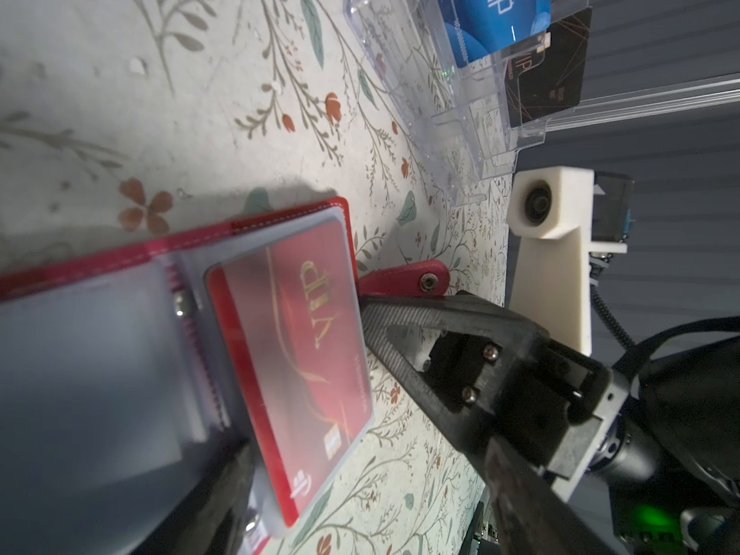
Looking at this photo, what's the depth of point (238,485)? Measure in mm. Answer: Around 83 millimeters.
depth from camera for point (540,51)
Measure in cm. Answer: 20.2 centimeters, roughly.
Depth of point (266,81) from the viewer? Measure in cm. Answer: Roughly 10.2 centimeters from the viewpoint.
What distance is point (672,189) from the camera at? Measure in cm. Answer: The depth is 61.5 centimeters.
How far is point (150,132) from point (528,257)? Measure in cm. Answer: Around 17.1 centimeters, point to point.
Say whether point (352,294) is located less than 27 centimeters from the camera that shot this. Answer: Yes.
